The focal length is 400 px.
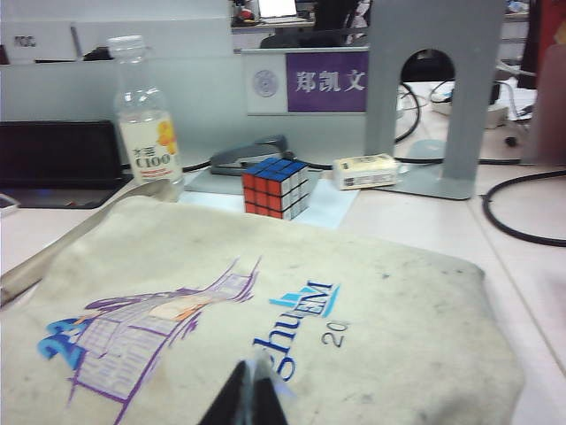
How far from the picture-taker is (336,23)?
1.540 metres

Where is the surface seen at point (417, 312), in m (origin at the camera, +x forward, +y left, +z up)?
(0.277, -0.089, -0.069)

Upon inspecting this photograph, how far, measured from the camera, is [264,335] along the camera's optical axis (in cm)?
25.2

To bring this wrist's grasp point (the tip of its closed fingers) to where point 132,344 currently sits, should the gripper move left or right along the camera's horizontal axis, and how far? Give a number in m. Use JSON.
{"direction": "left", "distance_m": 0.087}

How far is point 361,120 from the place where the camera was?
579 millimetres

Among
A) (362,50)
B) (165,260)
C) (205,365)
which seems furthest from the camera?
(362,50)

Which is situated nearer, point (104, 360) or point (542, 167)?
point (104, 360)

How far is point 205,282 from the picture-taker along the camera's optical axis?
1.169ft

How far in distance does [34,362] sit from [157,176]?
1.052ft

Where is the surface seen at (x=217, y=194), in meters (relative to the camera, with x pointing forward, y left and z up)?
(0.557, 0.097, 0.023)

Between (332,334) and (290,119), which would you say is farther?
(290,119)

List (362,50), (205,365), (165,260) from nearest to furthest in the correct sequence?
(205,365)
(165,260)
(362,50)

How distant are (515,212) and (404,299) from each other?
26.1 cm

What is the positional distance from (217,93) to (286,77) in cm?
10.6

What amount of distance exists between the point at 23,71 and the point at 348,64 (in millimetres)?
487

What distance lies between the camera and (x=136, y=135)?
506 millimetres

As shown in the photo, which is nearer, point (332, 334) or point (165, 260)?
point (332, 334)

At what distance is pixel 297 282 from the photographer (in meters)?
0.340

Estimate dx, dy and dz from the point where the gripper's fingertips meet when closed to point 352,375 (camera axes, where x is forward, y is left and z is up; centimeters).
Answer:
(12.7, -4.4, -5.4)

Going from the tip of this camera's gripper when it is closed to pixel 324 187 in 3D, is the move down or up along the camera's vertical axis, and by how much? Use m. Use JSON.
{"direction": "up", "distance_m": 0.070}

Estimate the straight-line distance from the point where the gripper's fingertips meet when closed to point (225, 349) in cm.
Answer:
15.8

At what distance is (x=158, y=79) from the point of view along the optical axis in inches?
23.41

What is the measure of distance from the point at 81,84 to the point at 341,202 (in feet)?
1.415

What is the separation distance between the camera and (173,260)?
1.226 feet

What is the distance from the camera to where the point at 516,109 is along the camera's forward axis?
808 millimetres

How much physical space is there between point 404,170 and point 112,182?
44.0 cm

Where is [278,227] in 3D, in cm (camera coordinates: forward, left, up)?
(39.0, 1.0, -1.6)
